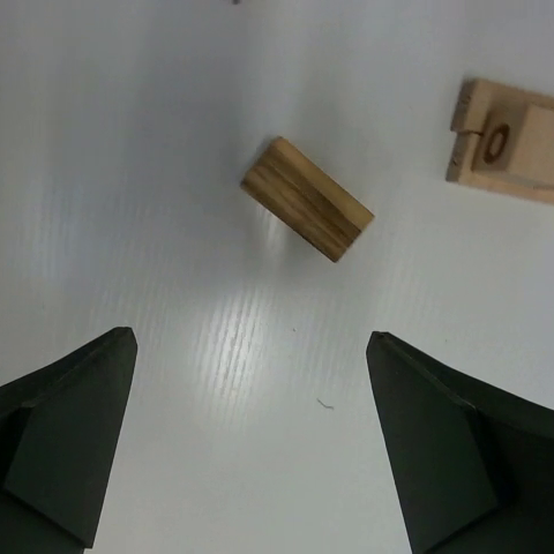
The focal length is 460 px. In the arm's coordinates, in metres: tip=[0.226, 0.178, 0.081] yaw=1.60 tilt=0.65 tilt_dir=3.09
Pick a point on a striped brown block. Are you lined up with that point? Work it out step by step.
Striped brown block: at (284, 181)
Going straight down, the gripper lands at: (237, 283)
Offset right in the picture ≈ 0.022 m
Offset up in the picture ≈ 0.053 m
Picture right, in the arm's axes = (cos(yaw), sin(yaw)) = (cos(1.60), sin(1.60)) = (-0.029, 1.000)
Picture up, in the arm's axes = (-sin(yaw), cos(yaw)) = (-1.000, -0.029)
Move = offset right * picture right + offset up * picture up = 0.022 * (-0.029, 1.000) + 0.053 * (-1.000, -0.029) = (-0.054, 0.020) m
Goal = tip + move = (0.226, 0.178) + (-0.054, 0.020) = (0.172, 0.198) m
Distance to move = sqrt((-0.054)^2 + 0.020^2) = 0.058 m
Lined up (within 0.02 m)? 0.058 >= 0.02, so no
